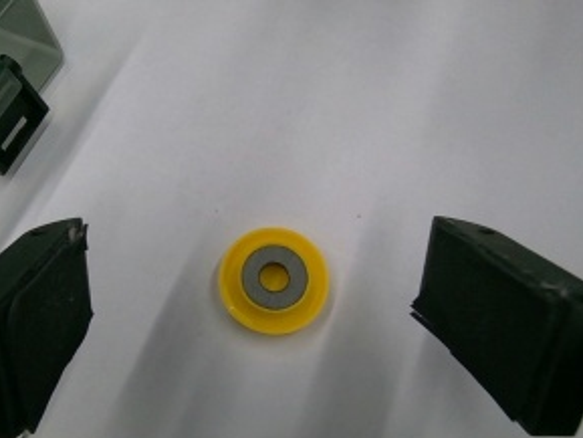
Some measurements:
The real-world width of the small yellow wheel is close to 29 mm.
The estimated depth of the small yellow wheel from the camera is 119 mm.
